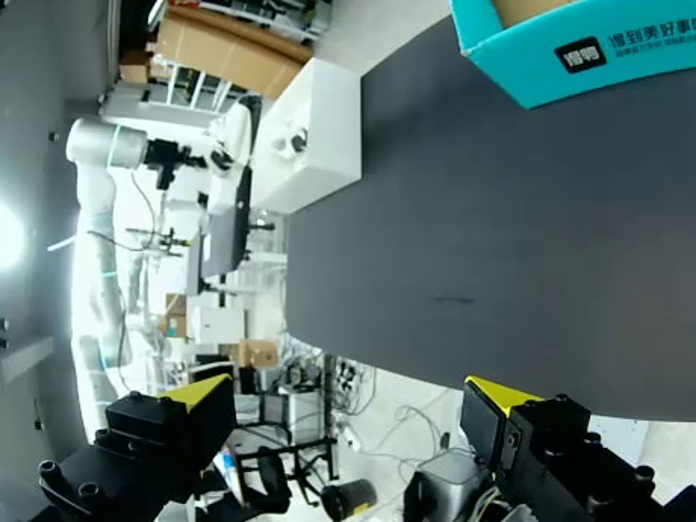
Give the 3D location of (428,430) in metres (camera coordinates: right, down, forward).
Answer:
(0.402, 0.840, 1.399)

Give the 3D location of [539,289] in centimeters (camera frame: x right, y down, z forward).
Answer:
(24.7, 3.6, 36.1)

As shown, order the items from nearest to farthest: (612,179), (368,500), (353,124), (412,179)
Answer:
(612,179), (412,179), (353,124), (368,500)

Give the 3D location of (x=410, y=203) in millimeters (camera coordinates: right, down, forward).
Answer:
(114, -106, 574)

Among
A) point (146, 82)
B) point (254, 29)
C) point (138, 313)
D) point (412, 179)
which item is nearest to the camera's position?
point (412, 179)

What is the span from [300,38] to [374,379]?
3633 mm

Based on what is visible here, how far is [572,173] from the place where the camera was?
1.062 feet

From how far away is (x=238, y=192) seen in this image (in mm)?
1793

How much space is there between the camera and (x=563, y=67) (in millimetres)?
262

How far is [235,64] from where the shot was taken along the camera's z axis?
3006 mm

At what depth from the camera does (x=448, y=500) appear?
0.858 m

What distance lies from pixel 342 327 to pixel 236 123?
1.627 feet

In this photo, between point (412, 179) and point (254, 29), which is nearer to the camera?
point (412, 179)

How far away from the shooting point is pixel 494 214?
0.427m

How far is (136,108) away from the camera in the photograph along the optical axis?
13.075 feet

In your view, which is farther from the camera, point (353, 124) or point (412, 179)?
point (353, 124)

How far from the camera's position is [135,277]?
1.490 meters

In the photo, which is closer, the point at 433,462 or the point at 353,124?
the point at 353,124

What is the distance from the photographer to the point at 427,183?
0.543 meters

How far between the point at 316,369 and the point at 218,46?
3327 millimetres

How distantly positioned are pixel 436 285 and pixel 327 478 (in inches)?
87.32

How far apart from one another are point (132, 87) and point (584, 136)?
6005 mm

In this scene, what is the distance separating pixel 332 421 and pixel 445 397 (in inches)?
40.25
